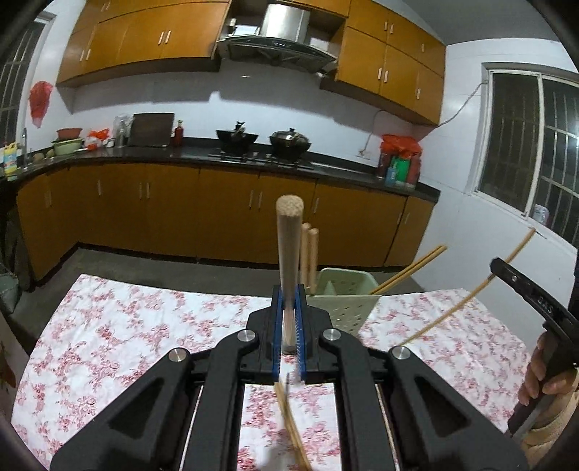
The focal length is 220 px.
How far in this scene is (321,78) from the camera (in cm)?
160.5

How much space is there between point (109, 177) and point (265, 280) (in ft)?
4.41

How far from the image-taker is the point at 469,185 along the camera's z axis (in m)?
1.35

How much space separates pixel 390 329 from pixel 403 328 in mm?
40

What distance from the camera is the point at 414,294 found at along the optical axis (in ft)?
1.90

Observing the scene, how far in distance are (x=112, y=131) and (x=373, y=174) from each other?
2529 mm

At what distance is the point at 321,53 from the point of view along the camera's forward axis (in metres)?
1.15

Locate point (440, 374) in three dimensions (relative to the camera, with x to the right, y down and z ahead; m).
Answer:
(0.309, 0.282, 0.310)

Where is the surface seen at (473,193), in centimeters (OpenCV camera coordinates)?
(151.4, -34.5, 133.9)

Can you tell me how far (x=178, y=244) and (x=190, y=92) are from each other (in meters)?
1.27

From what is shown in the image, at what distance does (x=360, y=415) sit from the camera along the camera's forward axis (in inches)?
1.66

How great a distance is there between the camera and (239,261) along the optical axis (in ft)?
5.27

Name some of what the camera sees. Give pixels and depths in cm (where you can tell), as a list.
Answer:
- pale green perforated utensil basket (344, 295)
- floral tablecloth (126, 325): 29.7 cm
- bare floor (145, 267): 135.2 cm
- counter (241, 166): 130.7 cm
- thick wooden utensil handle (288, 250)

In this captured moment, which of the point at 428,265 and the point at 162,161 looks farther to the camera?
the point at 428,265

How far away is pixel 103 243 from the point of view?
1.30 metres

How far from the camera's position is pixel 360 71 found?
51.66 inches

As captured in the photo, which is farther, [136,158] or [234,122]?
[234,122]
